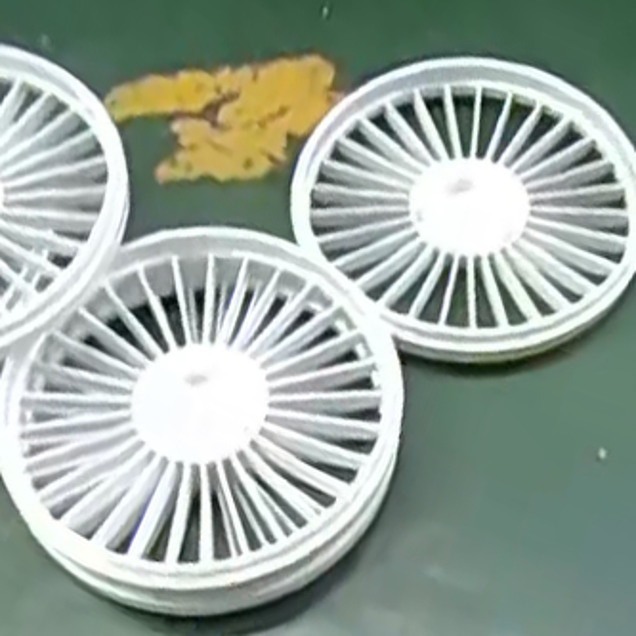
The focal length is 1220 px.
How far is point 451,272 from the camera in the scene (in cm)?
30.9

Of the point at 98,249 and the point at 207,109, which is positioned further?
the point at 207,109

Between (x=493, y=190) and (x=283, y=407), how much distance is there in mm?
86

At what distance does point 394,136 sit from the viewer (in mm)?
327

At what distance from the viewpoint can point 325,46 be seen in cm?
36.1

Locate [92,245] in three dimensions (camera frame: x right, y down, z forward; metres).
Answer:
(-0.052, -0.016, 0.281)

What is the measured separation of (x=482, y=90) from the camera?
1.095ft

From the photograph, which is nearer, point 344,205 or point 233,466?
point 233,466

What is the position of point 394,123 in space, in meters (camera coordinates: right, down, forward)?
(0.020, -0.052, 0.329)

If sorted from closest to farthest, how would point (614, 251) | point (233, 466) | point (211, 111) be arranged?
point (233, 466)
point (614, 251)
point (211, 111)

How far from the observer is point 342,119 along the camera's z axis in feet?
1.071

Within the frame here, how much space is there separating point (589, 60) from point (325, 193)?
99mm

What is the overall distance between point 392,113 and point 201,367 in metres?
0.095

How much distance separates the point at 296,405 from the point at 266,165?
84 millimetres

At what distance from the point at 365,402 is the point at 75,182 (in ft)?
0.279

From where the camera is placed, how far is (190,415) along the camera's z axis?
27.1 cm

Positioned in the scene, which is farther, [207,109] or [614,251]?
[207,109]

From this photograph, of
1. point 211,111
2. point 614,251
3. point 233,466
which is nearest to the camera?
point 233,466

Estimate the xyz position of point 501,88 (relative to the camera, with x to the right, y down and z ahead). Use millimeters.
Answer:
(49, -61, 332)

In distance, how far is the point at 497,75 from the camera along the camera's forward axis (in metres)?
0.328

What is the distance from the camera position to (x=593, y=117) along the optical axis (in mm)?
321

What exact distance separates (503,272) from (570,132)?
0.048 meters

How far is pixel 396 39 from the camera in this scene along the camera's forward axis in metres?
0.362
